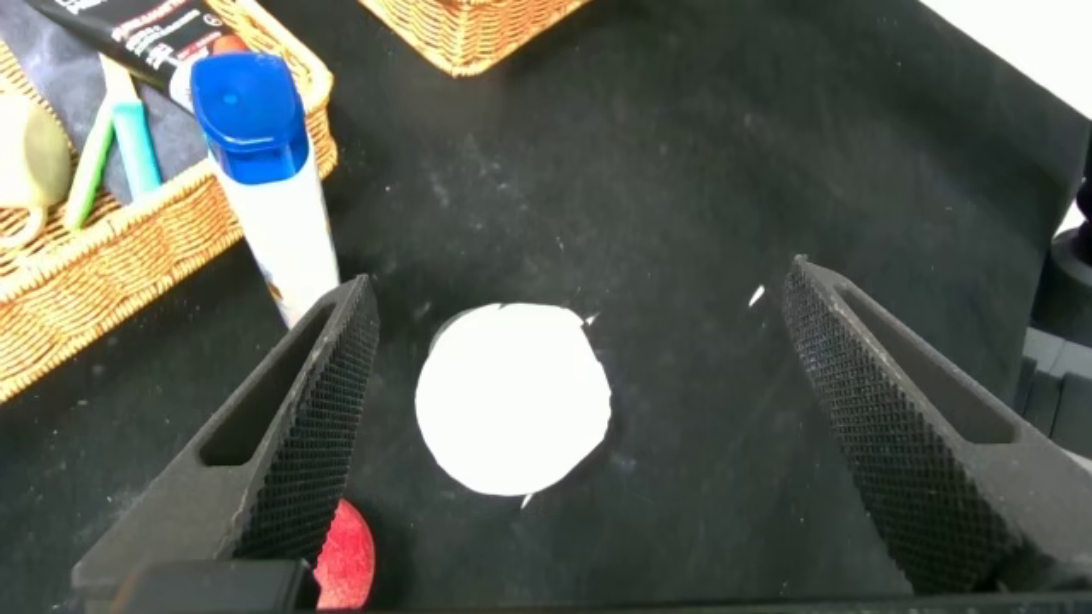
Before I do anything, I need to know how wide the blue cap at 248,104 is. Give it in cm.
Approximately 3.0 centimeters.

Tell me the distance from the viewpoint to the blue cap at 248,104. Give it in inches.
It's 6.9 inches away.

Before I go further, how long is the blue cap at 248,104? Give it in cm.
I'd say 4.3 centimeters.

